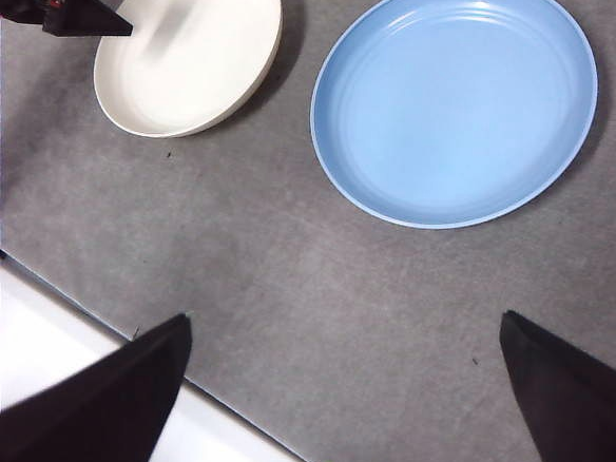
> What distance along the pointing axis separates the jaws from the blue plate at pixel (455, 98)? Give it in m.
0.264 m.
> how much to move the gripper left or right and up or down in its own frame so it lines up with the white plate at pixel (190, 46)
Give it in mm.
Left by 151 mm, then up by 55 mm.
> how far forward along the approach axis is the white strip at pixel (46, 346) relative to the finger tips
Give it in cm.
23.7 cm.
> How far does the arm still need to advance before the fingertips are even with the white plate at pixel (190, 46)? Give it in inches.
15.2 in.
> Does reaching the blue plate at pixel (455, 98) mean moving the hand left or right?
Right.
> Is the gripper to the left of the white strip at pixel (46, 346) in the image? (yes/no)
No.
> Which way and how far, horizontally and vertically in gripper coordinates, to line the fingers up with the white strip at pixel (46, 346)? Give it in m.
Left by 0.257 m, then down by 0.182 m.
